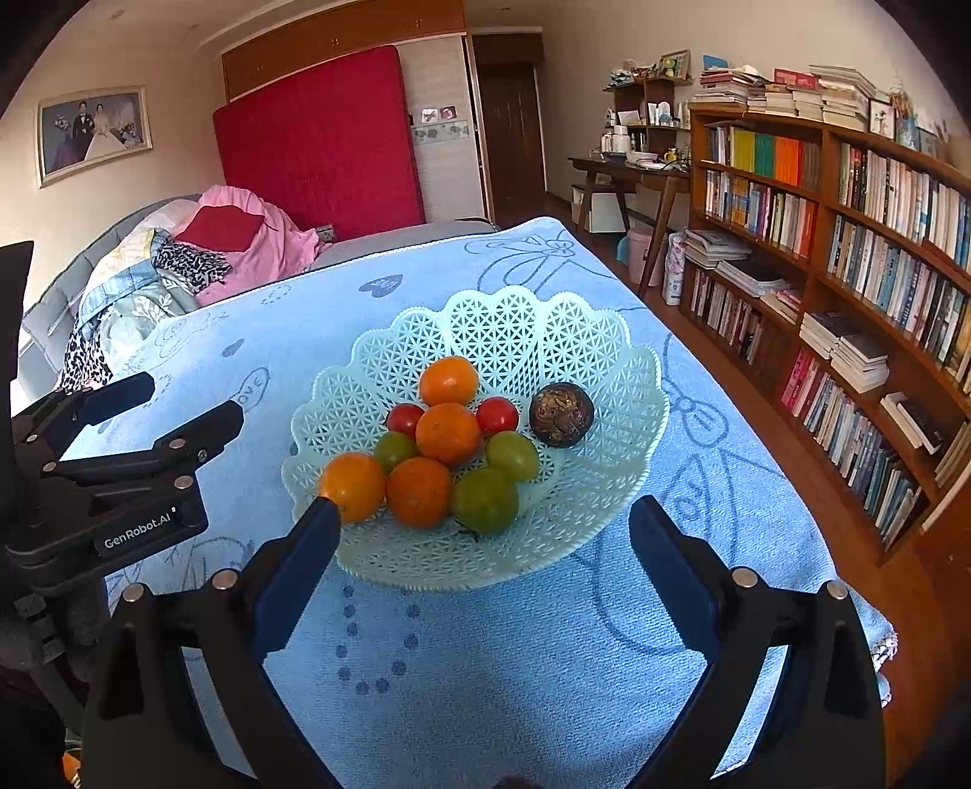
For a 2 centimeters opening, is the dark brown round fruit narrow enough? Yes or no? No.
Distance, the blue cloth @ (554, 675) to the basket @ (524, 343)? Approx. 21.4 centimeters.
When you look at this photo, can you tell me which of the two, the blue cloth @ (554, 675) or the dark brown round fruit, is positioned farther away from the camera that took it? The dark brown round fruit.
